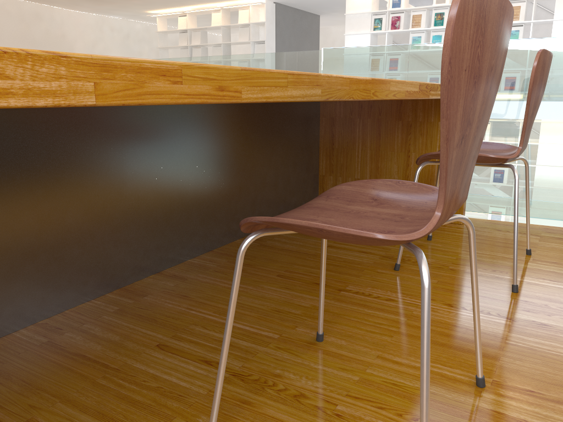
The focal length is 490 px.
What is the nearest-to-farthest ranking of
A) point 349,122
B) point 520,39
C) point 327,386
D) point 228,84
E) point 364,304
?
point 228,84 < point 327,386 < point 364,304 < point 520,39 < point 349,122

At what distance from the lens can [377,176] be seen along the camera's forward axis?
7.75ft

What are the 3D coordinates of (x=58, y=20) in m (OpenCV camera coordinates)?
(-4.62, -3.95, 10.09)

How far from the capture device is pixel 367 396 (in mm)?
944

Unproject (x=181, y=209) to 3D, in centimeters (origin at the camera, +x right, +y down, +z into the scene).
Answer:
(-34, -1, 167)

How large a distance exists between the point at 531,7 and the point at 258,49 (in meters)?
5.06

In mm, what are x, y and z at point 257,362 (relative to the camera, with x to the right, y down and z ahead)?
(-52, 332, 1063)

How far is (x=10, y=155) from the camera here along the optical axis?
114cm

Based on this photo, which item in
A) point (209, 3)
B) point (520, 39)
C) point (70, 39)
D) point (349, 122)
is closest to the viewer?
point (520, 39)

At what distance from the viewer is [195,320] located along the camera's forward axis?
1267 mm

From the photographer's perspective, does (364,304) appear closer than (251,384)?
No

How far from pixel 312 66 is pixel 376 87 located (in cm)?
695

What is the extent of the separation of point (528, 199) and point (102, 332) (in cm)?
144

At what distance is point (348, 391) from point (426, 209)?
39 cm

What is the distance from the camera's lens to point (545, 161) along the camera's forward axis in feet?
6.93

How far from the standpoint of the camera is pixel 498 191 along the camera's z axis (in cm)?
222

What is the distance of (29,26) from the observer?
9.59 m

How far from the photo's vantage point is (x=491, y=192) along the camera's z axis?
88.0 inches

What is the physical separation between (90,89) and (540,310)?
1.29 metres

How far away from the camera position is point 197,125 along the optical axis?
168 cm

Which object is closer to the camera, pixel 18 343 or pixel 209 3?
pixel 18 343

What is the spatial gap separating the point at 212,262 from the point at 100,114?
63 cm

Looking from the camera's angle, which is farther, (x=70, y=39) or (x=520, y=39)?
(x=70, y=39)
